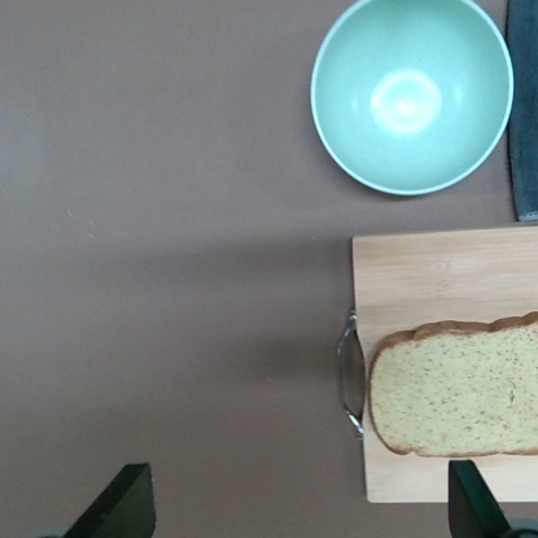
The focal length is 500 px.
distance left right from fingers to the plain brown bread slice, in centimeters? Round it. Leave out the unit. Positive means right.
Answer: +11
The plain brown bread slice: still ahead of the fingertips after they advance 9.3 cm in the direction they face?
Answer: yes
